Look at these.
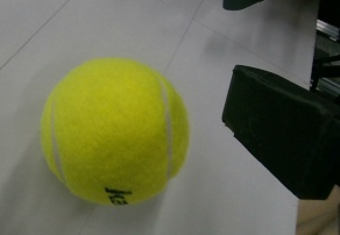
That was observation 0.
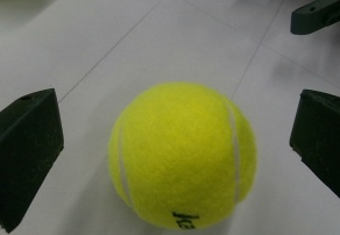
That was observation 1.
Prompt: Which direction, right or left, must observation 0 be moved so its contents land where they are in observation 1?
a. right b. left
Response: a.

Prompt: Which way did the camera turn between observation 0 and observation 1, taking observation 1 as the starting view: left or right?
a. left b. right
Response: b.

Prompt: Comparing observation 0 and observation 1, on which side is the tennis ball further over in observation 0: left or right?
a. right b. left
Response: b.

